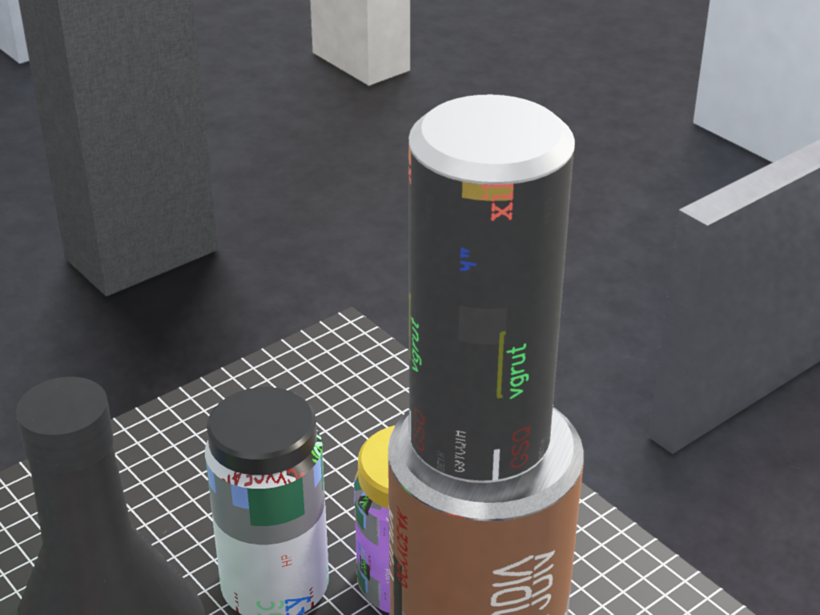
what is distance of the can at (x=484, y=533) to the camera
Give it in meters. 0.50
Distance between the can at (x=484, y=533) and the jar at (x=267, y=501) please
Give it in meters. 0.24
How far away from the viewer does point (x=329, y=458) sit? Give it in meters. 0.88
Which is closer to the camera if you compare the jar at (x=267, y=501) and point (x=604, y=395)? jar at (x=267, y=501)
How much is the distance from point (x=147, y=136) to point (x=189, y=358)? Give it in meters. 0.40
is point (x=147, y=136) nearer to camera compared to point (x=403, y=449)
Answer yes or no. no
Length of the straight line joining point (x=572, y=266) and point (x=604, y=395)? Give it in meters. 0.38
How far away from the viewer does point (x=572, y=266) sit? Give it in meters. 2.60
